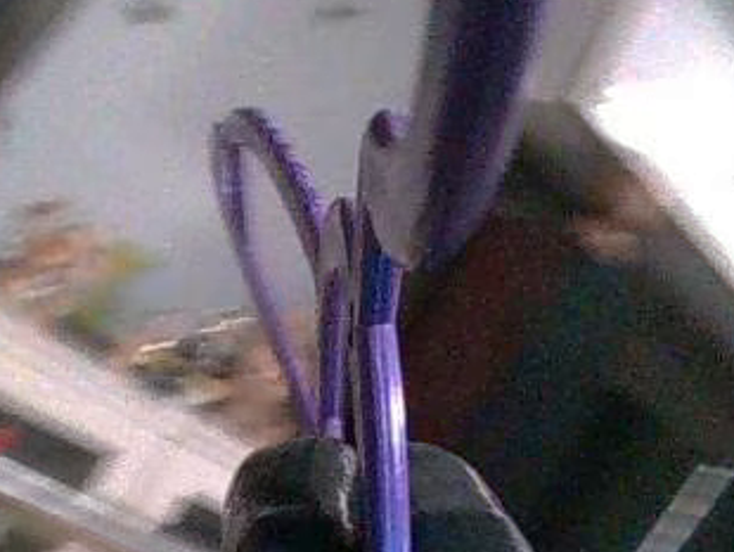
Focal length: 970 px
pixel 510,546 ↔ pixel 396,550 distance (cm) = 0.9
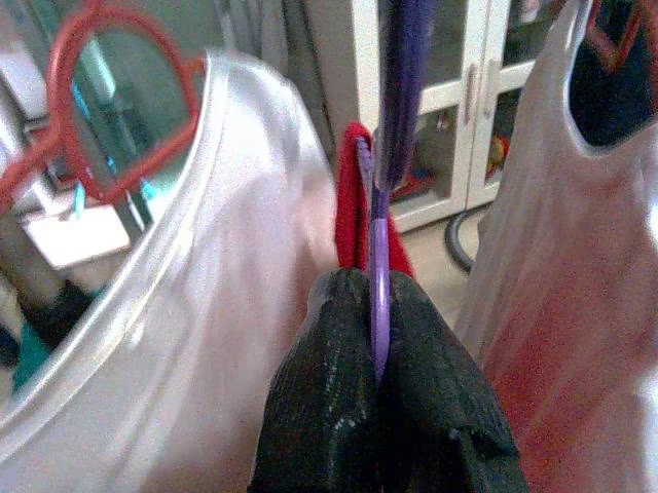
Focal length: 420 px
pixel 378,411 ↔ pixel 425,402 distance (cm) = 0.8
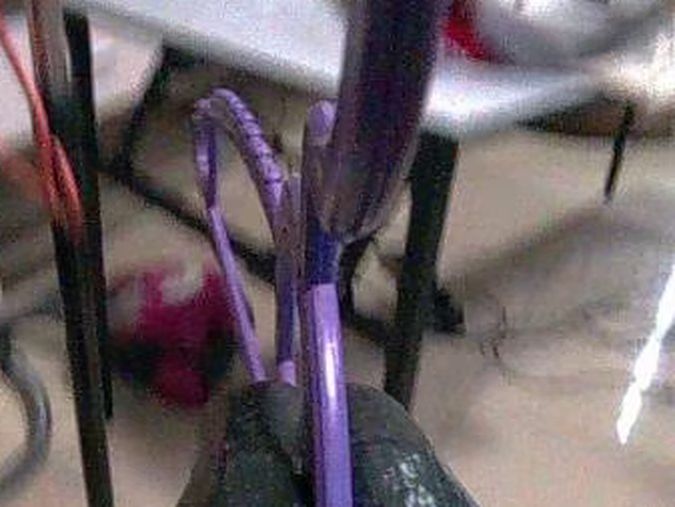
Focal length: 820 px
pixel 55,45 ↔ pixel 363,205 distance (cm) = 46.1
